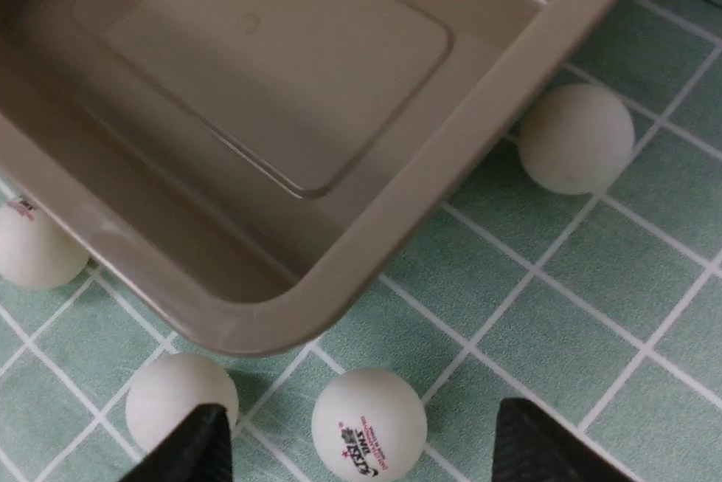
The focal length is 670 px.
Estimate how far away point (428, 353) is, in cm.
25.2
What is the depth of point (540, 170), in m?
0.247
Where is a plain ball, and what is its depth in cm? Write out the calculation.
Location: (577, 130)
Opposite edges: (576, 84), (576, 193)
Span in pixels = 193 - 84 = 109 px
Physical span: about 3.9 cm
Distance = focal length * physical span / span in pixels = 670 * 3.9 / 109 = 24.0 cm
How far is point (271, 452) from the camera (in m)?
0.252
